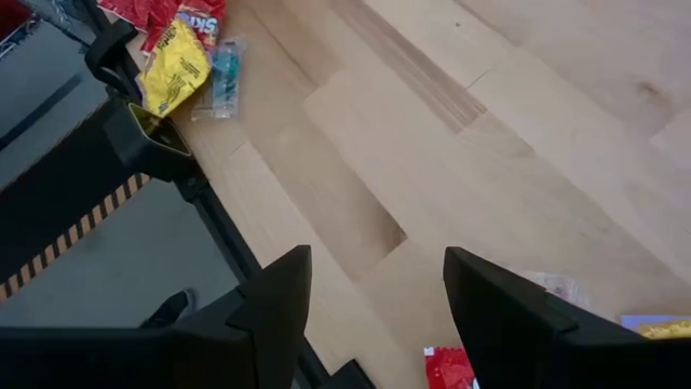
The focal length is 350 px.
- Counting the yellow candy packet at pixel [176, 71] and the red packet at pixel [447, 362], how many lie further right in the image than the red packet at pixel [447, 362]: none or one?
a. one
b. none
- b. none
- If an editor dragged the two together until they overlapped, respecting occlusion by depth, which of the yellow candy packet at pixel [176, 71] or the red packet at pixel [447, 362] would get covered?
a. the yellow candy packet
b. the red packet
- a. the yellow candy packet
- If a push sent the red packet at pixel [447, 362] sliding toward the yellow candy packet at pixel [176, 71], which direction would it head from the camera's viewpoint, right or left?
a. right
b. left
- b. left
